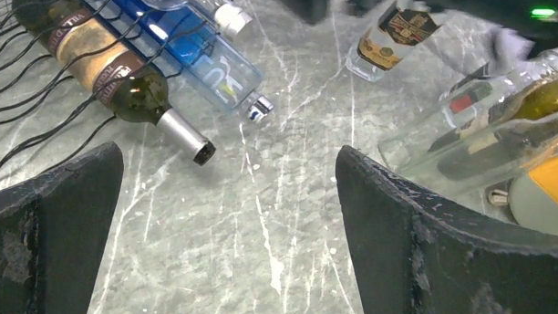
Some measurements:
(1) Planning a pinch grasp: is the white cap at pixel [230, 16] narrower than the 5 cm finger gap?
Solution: Yes
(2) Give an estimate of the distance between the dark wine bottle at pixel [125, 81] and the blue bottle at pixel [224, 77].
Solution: Roughly 11.7 cm.
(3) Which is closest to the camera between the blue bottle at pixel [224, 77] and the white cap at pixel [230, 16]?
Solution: Should be the white cap.
